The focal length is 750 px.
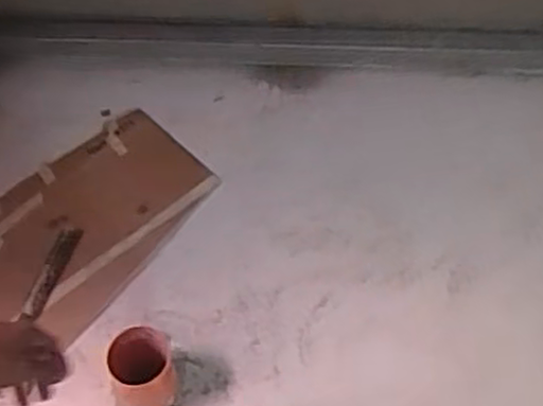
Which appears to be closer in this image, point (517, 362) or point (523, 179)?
point (517, 362)

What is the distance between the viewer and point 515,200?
163.1cm

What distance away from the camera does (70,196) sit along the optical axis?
1641 mm

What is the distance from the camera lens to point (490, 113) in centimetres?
172.3

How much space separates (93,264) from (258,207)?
0.368m

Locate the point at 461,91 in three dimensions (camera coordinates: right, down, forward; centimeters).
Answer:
(44.3, -26.0, 174.4)

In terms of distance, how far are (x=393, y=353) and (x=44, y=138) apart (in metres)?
0.971

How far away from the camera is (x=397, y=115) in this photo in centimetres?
172.8

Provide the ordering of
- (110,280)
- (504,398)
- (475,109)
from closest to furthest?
(504,398)
(110,280)
(475,109)

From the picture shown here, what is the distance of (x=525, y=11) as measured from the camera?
64.65 inches

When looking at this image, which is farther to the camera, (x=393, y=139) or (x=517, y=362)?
(x=393, y=139)

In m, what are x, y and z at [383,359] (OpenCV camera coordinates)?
(0.218, 0.306, 1.469)

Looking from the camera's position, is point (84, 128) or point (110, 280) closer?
point (110, 280)

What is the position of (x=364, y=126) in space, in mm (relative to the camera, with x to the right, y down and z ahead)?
(212, -175, 1711)

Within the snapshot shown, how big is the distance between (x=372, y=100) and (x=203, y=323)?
0.648 meters

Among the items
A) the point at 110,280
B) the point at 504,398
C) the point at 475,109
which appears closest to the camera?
the point at 504,398

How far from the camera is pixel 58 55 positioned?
5.625 feet

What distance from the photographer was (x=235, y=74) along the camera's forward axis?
1.736m

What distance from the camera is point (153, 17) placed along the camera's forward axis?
5.202 ft

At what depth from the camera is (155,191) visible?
164.3 cm

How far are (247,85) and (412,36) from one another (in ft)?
1.273

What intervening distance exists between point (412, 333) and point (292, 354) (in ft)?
0.789

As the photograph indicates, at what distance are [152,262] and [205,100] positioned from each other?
0.416 metres
